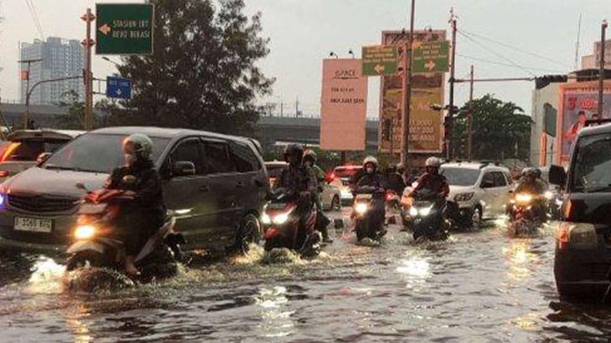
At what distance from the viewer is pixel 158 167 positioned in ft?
35.2

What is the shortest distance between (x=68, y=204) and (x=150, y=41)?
70.0 feet

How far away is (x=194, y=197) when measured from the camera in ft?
37.3

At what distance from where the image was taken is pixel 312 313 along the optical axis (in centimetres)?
812

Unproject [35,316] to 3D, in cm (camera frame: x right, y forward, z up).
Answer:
(-222, 727, -119)

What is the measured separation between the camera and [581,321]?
8297 mm

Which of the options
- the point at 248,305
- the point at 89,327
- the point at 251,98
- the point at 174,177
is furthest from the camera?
the point at 251,98

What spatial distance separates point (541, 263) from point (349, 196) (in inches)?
521

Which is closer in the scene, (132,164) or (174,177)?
(132,164)

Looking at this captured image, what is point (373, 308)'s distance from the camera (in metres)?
8.56

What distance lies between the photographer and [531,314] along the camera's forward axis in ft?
28.2

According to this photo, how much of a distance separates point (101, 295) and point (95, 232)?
640mm

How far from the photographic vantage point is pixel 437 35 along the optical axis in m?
71.2

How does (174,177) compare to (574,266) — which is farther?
(174,177)

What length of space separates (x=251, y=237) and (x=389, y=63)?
36898 millimetres

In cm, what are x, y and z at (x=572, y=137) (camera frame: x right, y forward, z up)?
(2208, 7664, 279)

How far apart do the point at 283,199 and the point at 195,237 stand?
210 cm

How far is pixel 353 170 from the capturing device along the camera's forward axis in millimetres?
36944

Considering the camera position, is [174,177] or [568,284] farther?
[174,177]

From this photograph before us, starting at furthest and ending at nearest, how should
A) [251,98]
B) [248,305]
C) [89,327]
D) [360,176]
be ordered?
[251,98] → [360,176] → [248,305] → [89,327]

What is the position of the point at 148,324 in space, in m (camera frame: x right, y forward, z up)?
(-1.27, 7.21, -1.23)

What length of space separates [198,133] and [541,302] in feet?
16.7

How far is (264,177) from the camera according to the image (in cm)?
1347
